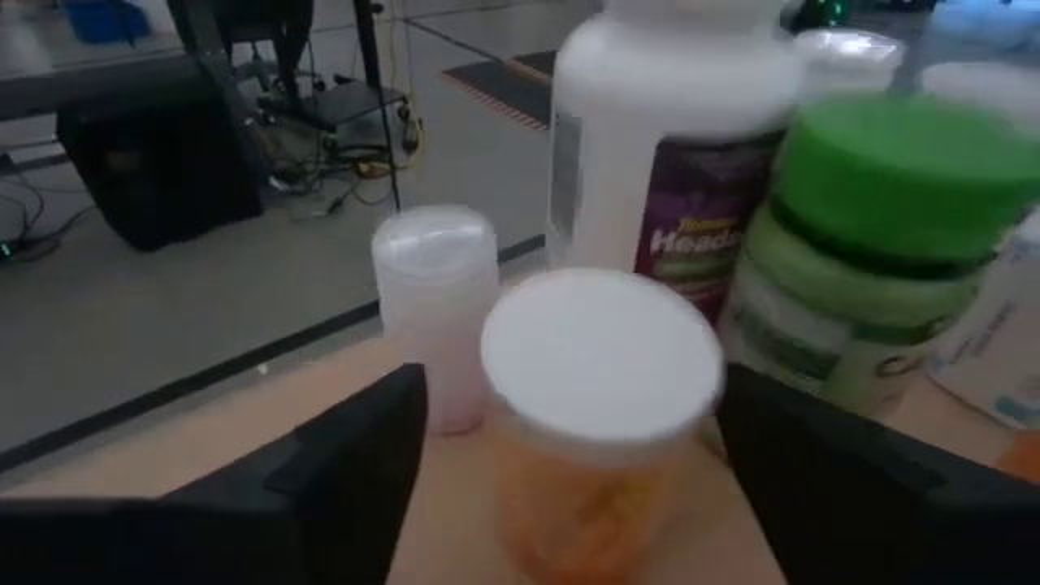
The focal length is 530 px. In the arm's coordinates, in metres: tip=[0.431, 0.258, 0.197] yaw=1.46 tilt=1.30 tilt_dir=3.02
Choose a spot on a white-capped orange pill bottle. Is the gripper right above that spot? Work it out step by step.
White-capped orange pill bottle: at (600, 426)
Where the gripper would land: (573, 389)
Gap right in the image: about 0.002 m
Gap up in the image: about -0.020 m
Image right, in the arm's axes = (cos(yaw), sin(yaw)) = (cos(1.46), sin(1.46)) = (0.111, 0.994)
Image up, in the arm's axes = (-sin(yaw), cos(yaw)) = (-0.994, 0.111)
Move = gap right * image right + gap up * image up = 0.002 * (0.111, 0.994) + (-0.020) * (-0.994, 0.111) = (0.020, 0.000) m
New position = tip + move = (0.431, 0.258) + (0.020, 0.000) = (0.451, 0.258) m
Distance to move = sqrt(0.020^2 + 0.000^2) = 0.02000 m
Lined up (within 0.02 m)? 0.02000 >= 0.02, so no
